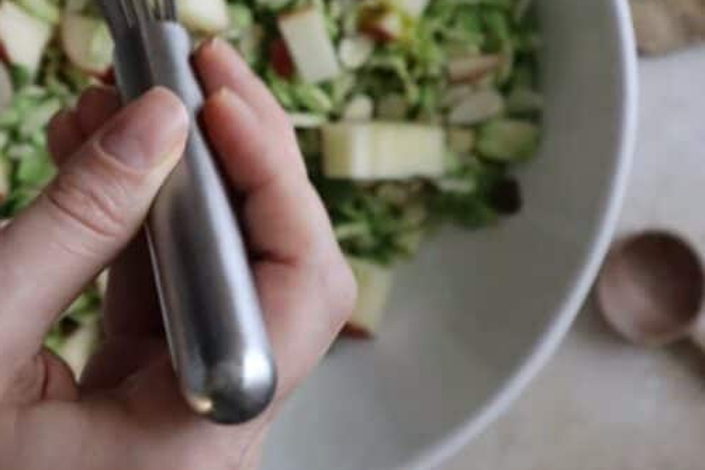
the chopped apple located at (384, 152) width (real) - 2cm.
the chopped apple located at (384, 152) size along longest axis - 4cm.
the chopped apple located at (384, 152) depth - 66cm.
